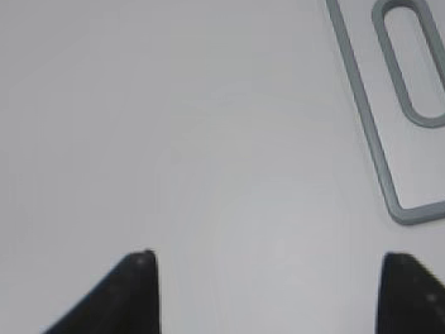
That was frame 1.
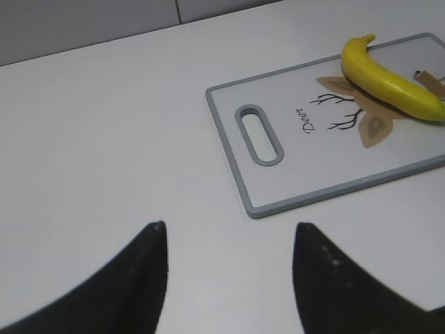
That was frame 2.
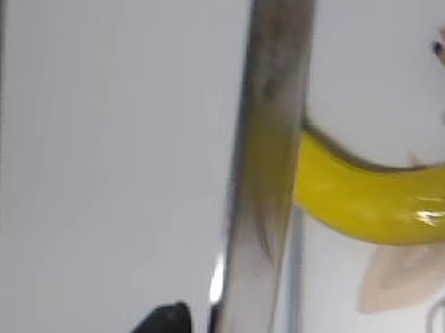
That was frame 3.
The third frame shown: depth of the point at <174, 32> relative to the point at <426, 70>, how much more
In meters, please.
Roughly 0.073 metres

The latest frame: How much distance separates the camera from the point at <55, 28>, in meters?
Roughly 0.459 metres

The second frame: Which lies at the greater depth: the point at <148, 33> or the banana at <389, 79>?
The point at <148, 33>

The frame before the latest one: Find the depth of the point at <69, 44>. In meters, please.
Roughly 0.645 metres

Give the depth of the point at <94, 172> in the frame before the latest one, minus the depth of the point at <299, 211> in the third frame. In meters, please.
0.083 metres

